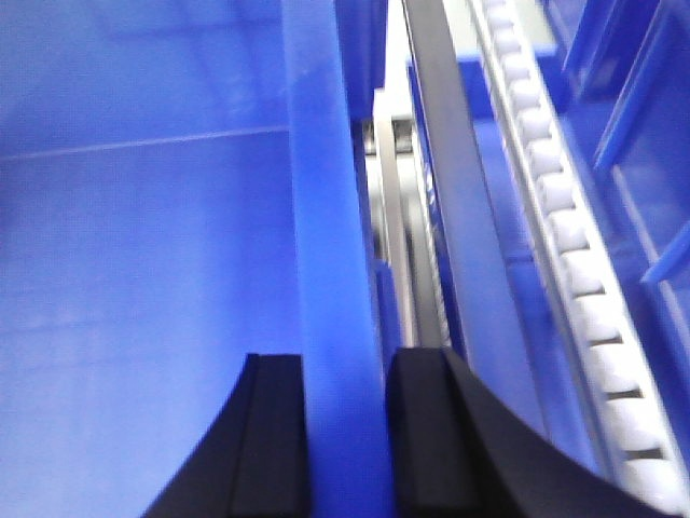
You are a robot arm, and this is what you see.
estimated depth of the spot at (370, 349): 10.9 cm
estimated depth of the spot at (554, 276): 39.7 cm
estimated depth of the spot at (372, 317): 11.5 cm
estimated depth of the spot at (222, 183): 30.4 cm
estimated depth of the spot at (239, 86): 28.9 cm
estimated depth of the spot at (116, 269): 29.3 cm
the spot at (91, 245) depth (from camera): 30.2 cm
